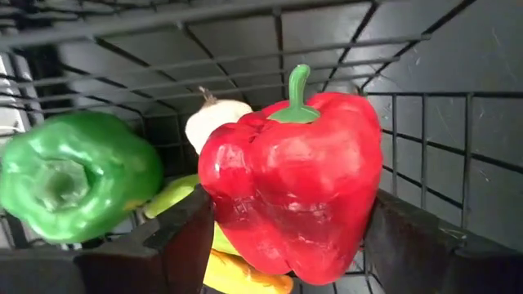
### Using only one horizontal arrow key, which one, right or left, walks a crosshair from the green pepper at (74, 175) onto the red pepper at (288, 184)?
Right.

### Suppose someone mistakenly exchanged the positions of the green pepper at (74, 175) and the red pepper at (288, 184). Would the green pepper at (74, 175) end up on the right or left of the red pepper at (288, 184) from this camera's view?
Right.

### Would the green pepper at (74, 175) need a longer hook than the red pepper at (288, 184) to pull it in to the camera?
Yes.

